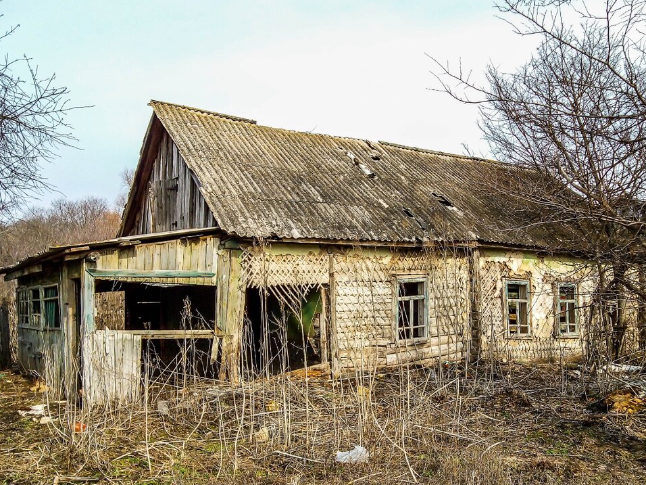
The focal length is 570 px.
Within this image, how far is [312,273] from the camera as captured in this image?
10.8 meters

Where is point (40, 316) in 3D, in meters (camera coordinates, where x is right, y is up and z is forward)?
(-5.49, -1.44, 11.24)

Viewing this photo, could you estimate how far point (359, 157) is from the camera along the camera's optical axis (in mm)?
15640

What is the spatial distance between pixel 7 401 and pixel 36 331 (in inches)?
91.6

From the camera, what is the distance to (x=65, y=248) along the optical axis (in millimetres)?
8538

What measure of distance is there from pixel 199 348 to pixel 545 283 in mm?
8581

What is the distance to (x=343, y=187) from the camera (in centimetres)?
1330

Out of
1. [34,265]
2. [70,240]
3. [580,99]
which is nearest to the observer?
[580,99]

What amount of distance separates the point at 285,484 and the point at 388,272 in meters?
7.02

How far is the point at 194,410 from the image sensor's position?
7340 mm

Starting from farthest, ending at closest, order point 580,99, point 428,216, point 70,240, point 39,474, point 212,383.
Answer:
point 70,240 → point 428,216 → point 212,383 → point 580,99 → point 39,474

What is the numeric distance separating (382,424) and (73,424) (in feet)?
11.0

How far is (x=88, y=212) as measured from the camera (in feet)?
150

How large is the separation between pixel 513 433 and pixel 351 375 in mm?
4251

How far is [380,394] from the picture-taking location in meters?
8.94

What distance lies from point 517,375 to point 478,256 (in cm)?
350

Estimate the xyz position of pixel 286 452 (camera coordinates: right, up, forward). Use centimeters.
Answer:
(-38, -219, 592)

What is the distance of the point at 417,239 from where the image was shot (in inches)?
474

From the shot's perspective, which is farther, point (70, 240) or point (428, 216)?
point (70, 240)

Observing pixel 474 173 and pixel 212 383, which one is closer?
pixel 212 383

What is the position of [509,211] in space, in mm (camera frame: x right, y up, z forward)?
(5101, 848, 15569)

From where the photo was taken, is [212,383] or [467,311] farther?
[467,311]

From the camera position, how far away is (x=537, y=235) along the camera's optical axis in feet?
49.1
